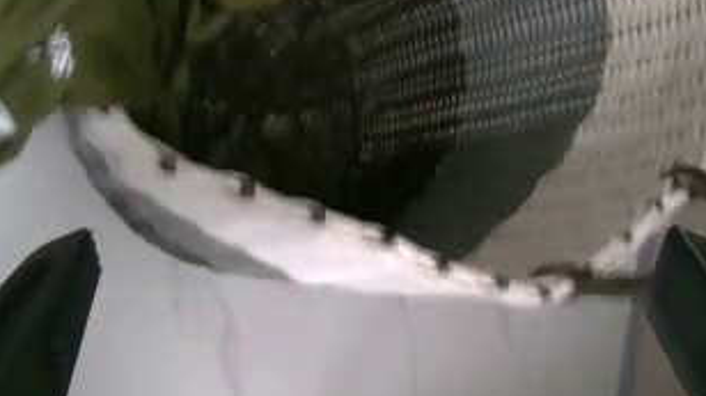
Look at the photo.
**Camera-to-spot at [461, 69] range?**
That's 760 mm.

**Estimate depth: the spot at [649, 387].**
1052 mm or so.

**What's the as-the-crow-flies distance from the spot at [461, 69] to the spot at [324, 163]?**
174 mm or so.

**The spot at [562, 214] — depth?**
498 mm, roughly.

**Please verify whether the lens is less than 2000 mm from the spot at [324, 163].**
Yes.

**How far into the scene is the spot at [498, 239], counting from the camera?**
Somewhere near 523 mm.

